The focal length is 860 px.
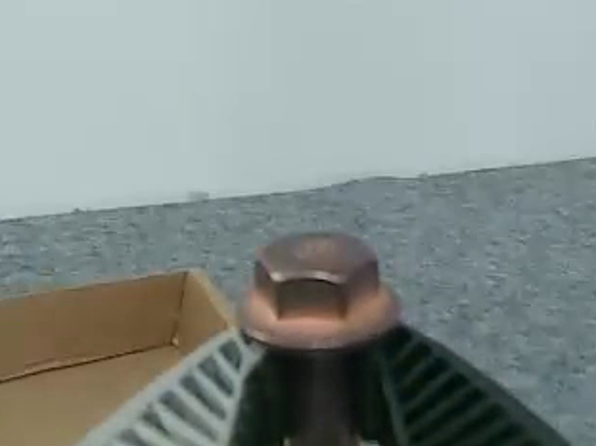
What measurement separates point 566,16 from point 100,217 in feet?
1.135

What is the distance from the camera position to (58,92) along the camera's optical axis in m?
0.487

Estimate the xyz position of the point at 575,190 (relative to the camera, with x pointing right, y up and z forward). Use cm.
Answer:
(20.0, 2.3, 60.5)

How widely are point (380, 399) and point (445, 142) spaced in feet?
1.711

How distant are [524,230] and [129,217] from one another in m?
0.249

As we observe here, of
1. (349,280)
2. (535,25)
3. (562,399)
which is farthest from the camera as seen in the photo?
(535,25)

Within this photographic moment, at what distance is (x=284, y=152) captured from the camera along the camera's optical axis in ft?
1.862

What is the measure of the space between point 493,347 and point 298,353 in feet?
1.177

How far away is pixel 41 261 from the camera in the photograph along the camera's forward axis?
492mm

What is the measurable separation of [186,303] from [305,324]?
0.987 ft

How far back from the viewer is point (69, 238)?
0.514 m

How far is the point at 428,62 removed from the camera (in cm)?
57.3

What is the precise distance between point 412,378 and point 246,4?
422mm

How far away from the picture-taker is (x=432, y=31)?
1.841 feet

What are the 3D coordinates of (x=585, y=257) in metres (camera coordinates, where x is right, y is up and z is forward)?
(0.181, -0.022, 0.532)

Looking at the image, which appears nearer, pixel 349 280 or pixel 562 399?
pixel 349 280

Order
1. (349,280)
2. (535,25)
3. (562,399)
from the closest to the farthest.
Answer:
(349,280), (562,399), (535,25)

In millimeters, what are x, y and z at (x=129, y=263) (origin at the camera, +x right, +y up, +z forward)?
(-93, -22, 498)

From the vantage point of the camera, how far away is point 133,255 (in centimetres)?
50.5

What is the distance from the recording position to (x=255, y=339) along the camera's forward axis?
11.5cm

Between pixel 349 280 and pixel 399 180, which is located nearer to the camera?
pixel 349 280

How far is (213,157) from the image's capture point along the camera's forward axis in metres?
0.548
